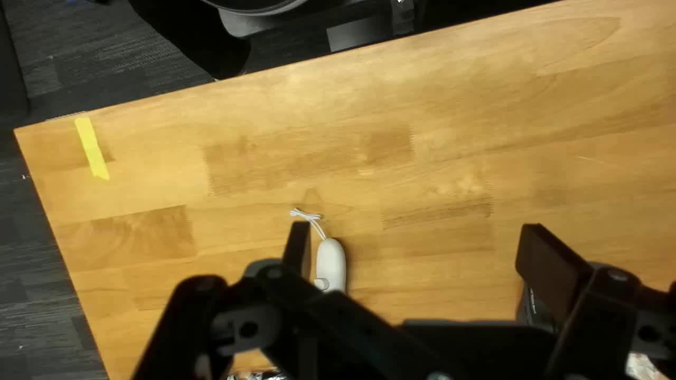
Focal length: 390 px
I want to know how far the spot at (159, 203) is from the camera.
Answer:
55.5 centimeters
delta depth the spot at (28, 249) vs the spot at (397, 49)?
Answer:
114.3 centimeters
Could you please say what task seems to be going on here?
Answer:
Possibly reaching for a computer mouse
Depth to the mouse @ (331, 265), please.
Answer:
49.6 centimeters
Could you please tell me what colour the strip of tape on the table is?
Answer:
The strip of tape is yellow.
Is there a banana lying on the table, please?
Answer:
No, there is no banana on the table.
